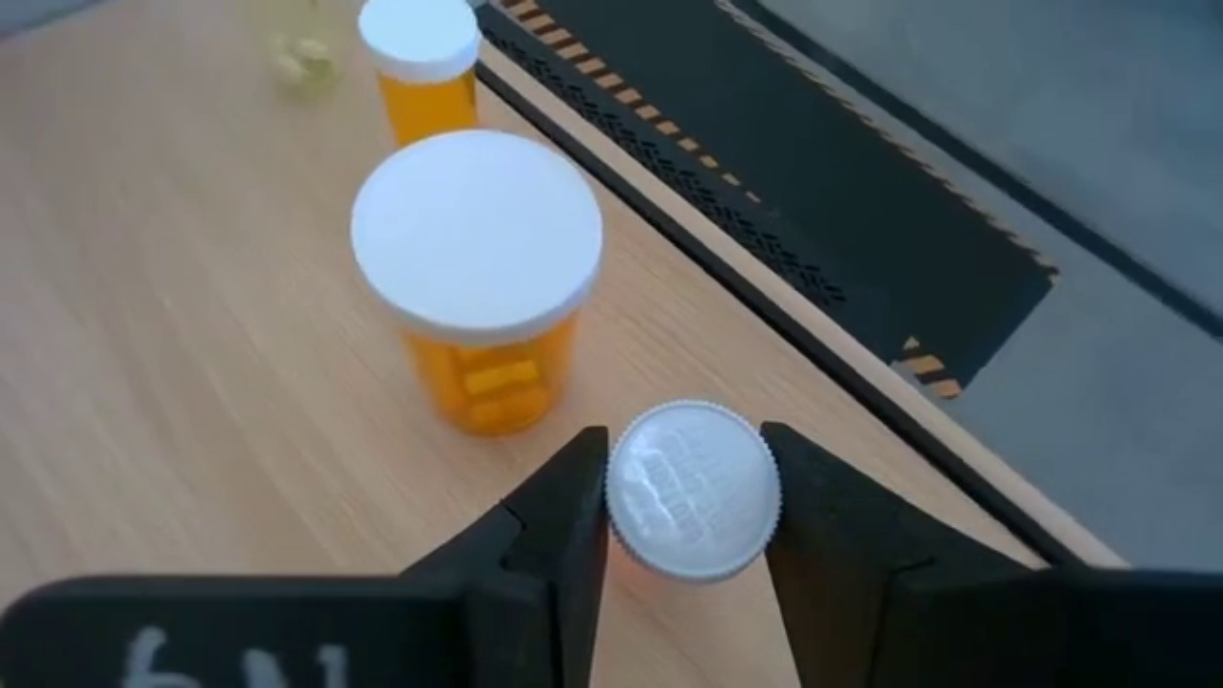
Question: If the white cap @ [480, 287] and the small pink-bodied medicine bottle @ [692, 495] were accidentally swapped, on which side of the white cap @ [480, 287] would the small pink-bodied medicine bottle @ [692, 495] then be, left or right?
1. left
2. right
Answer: 1.

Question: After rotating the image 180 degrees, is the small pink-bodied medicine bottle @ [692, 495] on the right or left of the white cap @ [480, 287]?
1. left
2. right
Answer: 1.

